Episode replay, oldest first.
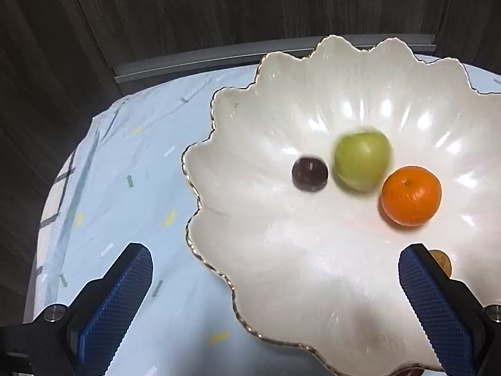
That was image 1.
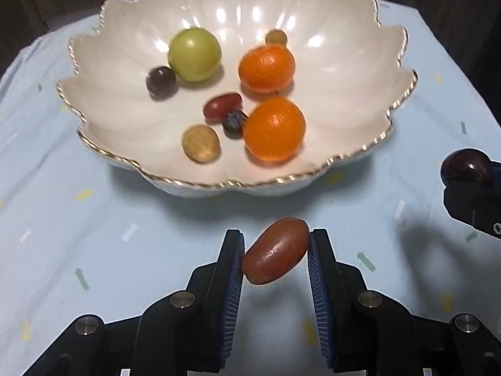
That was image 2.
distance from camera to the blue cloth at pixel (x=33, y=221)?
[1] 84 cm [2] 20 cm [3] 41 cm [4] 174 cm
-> [2]
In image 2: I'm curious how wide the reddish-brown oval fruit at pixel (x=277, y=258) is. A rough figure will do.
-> 2 cm
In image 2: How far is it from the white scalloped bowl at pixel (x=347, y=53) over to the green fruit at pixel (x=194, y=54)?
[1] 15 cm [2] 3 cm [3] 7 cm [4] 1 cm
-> [1]
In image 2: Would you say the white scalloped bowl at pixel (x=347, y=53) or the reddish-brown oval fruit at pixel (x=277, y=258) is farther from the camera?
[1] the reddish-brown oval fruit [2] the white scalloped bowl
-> [2]
